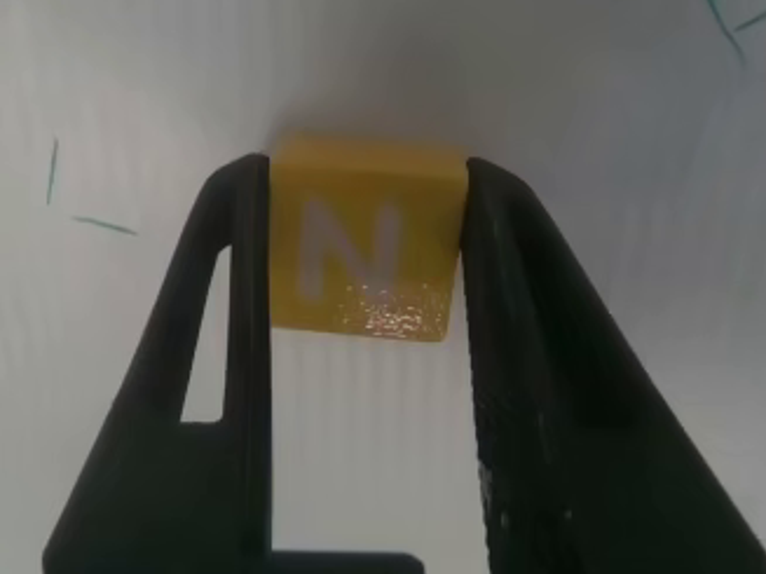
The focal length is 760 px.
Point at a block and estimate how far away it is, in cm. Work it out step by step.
Location: (368, 195)
Endpoints: (353, 334), (372, 140)
Apparent size = sqrt((372 - 353)^2 + (334 - 140)^2) = 195 px
Actual size: about 3.2 cm
Distance = focal length * actual size / apparent size = 760 * 3.2 / 195 = 12.5 cm
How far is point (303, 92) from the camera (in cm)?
12.8
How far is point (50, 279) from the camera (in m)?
0.147
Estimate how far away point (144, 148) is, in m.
0.135
